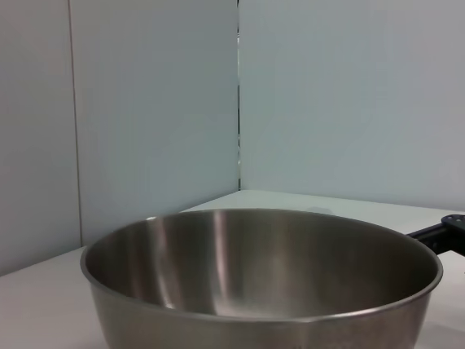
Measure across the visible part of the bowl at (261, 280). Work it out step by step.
Real size ≈ 17.7 cm
Opposite edges: (87, 278), (440, 278)
Size in pixels = 440 − 87 = 353 px
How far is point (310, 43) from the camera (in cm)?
83.2
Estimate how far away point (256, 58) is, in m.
0.885
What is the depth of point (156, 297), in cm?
37.6
